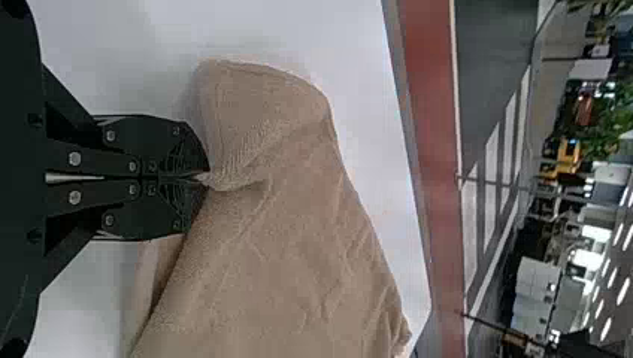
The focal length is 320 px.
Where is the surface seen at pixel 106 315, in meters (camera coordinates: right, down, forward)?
(-0.164, 0.108, 0.250)

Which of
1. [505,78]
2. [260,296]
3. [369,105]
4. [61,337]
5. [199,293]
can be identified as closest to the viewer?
[61,337]

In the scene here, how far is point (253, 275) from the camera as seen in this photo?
0.35 m

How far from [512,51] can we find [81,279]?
5.48 meters

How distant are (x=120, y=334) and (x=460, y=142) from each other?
3.62 meters

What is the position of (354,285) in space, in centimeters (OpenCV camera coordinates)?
(6.0, 17.2, 51.5)

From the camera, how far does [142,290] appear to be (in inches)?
10.50

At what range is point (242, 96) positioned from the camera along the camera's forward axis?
0.28m

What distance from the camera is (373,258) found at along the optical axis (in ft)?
1.78

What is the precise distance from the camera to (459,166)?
11.604ft

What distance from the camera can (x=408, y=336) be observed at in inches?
27.87

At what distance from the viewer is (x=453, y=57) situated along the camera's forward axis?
284.7 cm

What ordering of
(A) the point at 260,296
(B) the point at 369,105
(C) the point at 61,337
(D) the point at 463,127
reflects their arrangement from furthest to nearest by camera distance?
1. (D) the point at 463,127
2. (B) the point at 369,105
3. (A) the point at 260,296
4. (C) the point at 61,337

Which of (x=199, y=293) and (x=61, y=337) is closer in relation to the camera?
(x=61, y=337)

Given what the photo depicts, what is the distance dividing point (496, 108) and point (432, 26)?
7.996 ft

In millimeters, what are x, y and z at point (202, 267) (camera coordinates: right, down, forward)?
(-102, 81, 289)

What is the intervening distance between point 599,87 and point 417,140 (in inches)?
401.53

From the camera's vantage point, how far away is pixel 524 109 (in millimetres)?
5728

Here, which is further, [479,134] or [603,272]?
[603,272]

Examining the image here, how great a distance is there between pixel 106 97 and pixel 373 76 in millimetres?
345

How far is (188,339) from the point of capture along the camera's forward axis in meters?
0.30

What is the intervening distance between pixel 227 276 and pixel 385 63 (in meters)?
0.37
